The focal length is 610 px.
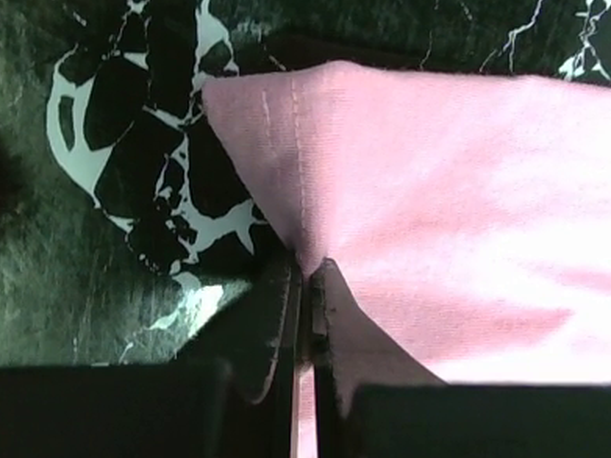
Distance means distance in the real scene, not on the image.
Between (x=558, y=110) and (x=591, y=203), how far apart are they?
3.2 cm

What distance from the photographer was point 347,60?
13.5 centimetres

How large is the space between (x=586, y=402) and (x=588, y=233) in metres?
0.154

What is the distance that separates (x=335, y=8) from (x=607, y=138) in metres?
0.085

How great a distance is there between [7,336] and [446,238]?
0.108 metres

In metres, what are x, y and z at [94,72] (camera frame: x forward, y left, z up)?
(0.121, 0.042, 0.031)

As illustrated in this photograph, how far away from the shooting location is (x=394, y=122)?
5.53 inches

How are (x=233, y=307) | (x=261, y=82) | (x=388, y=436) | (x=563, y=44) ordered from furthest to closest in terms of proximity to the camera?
1. (x=563, y=44)
2. (x=261, y=82)
3. (x=233, y=307)
4. (x=388, y=436)

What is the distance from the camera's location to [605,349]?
19.5 cm

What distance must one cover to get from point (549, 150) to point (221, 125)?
0.284ft

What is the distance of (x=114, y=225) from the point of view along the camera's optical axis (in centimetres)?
13.6

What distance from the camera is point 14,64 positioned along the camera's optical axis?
0.379 ft

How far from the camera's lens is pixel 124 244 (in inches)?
5.45

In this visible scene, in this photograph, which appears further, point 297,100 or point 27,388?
point 297,100

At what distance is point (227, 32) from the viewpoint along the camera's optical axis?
0.409 ft

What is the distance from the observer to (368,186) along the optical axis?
0.478 ft

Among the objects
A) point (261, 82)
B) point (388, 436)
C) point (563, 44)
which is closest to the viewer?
point (388, 436)

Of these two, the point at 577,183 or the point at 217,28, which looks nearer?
the point at 217,28

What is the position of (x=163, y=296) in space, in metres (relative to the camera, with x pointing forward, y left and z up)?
(0.147, 0.034, -0.016)

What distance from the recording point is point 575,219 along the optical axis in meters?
0.169

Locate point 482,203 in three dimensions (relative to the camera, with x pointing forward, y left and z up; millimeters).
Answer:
(158, -46, 7)

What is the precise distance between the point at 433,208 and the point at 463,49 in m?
0.040
